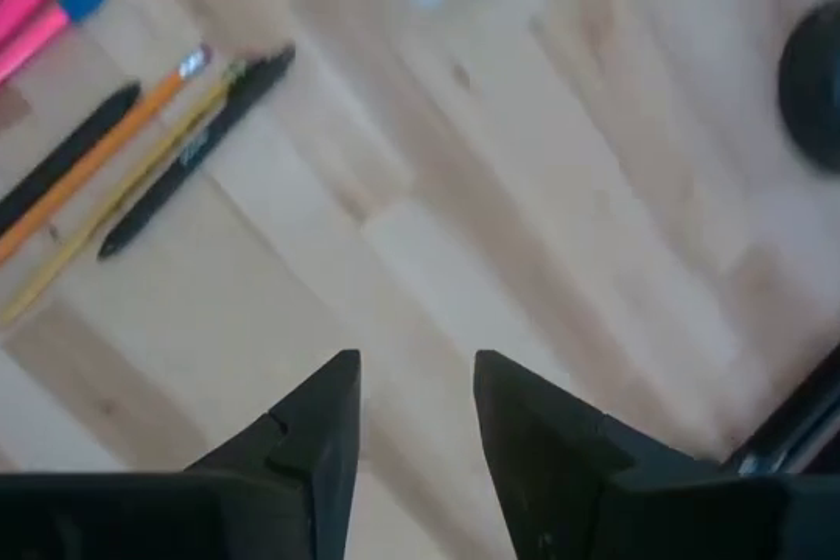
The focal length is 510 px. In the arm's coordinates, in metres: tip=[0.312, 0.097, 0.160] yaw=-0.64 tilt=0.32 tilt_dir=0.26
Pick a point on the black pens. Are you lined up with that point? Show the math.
Black pens: at (192, 148)
Going straight down, the gripper lands at: (326, 282)
Gap right in the image ≈ -0.068 m
Gap up in the image ≈ 0.070 m
Image right, in the arm's axes = (cos(yaw), sin(yaw)) = (cos(-0.64), sin(-0.64)) = (0.802, -0.597)
Image up, in the arm's axes = (-sin(yaw), cos(yaw)) = (0.597, 0.802)
Move = gap right × image right + gap up × image up = -0.068 × (0.802, -0.597) + 0.070 × (0.597, 0.802) = (-0.013, 0.097) m
Target = tip + move = (0.312, 0.097) + (-0.013, 0.097) = (0.299, 0.194) m
Length of the move = √((-0.013)² + 0.097²) = 0.098 m
Lined up (within 0.02 m)? 0.098 ≥ 0.02, so no
